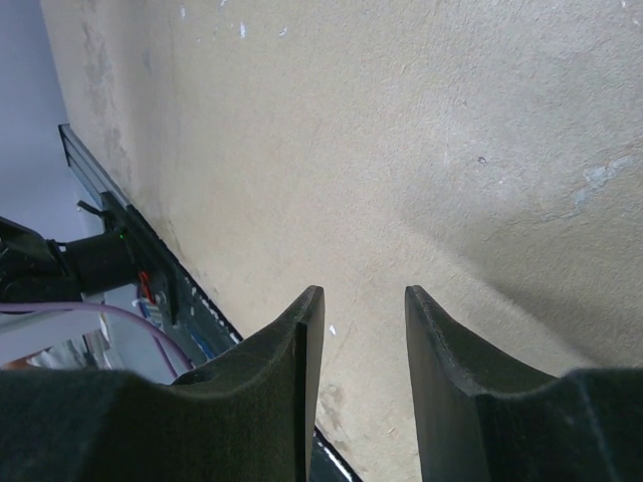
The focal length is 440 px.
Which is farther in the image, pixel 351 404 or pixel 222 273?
pixel 222 273

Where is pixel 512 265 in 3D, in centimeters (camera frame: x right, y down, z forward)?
(6.4, 0.8, 13.9)

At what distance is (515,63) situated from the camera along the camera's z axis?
0.120 meters

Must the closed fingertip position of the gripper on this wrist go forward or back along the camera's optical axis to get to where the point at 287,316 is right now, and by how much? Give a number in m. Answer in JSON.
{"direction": "back", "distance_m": 0.036}

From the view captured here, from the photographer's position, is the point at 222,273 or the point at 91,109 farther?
the point at 91,109

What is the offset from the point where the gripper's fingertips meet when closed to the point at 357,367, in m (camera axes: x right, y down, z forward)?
(0.005, 0.051, 0.087)

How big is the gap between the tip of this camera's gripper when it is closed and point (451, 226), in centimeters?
4.1

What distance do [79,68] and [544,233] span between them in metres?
0.540

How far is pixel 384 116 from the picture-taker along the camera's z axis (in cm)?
16.7

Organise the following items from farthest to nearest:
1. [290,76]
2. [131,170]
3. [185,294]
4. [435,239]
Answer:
[131,170]
[185,294]
[290,76]
[435,239]

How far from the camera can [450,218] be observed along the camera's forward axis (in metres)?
0.155

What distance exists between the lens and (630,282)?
0.110 metres

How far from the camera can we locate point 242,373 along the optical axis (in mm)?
76

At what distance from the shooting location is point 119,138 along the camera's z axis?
469mm

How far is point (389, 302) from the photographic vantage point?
198mm

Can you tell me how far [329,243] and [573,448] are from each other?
0.191 m

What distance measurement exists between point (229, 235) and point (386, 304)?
0.514ft

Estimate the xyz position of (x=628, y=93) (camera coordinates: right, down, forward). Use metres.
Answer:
(0.075, -0.036, 0.099)

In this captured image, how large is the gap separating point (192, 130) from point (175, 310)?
22.1 centimetres

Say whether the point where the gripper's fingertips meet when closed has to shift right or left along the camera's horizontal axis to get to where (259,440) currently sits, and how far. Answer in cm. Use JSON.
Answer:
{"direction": "left", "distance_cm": 2.3}

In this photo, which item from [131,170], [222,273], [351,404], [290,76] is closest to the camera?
[290,76]

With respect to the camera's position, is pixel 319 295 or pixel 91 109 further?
pixel 91 109

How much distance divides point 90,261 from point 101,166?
155 mm

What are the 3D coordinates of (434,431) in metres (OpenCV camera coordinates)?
(0.022, 0.036, 0.081)

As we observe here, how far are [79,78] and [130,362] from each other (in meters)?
0.497

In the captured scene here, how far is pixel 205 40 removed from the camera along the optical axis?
264 millimetres

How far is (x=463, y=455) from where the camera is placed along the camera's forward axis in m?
0.060
